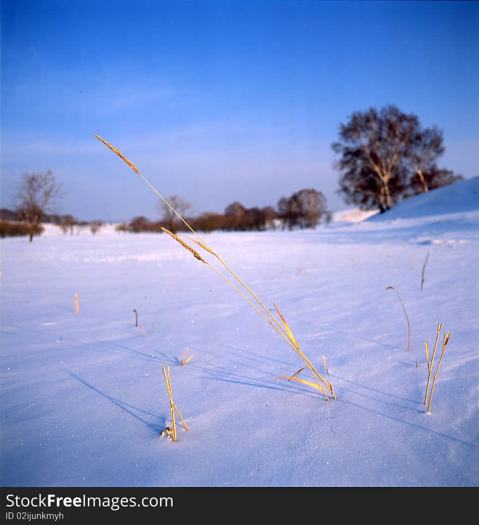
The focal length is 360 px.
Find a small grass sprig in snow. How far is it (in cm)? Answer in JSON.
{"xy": [172, 403], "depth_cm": 46.2}
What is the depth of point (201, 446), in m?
0.450
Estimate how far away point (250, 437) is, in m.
0.463
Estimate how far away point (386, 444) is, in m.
0.437
